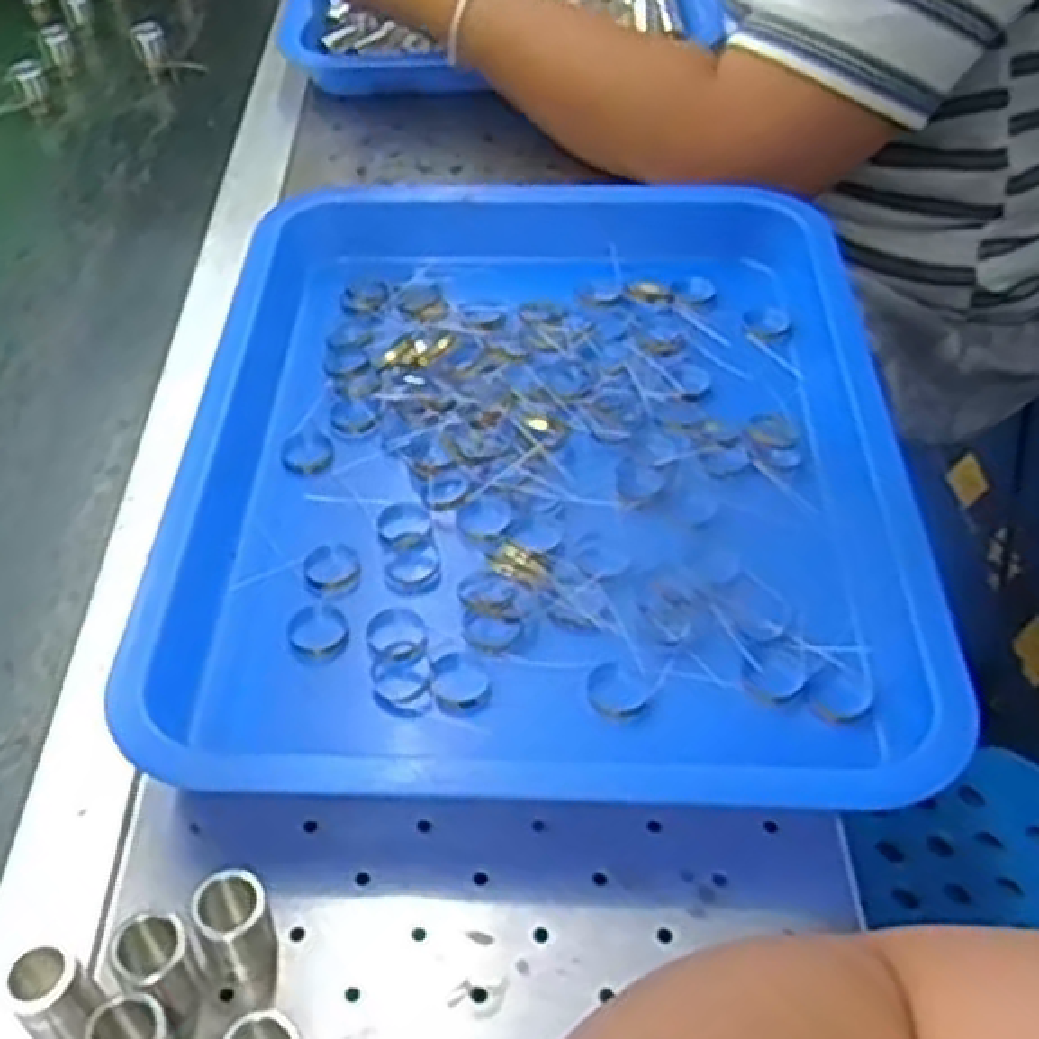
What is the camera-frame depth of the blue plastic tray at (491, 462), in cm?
55.1
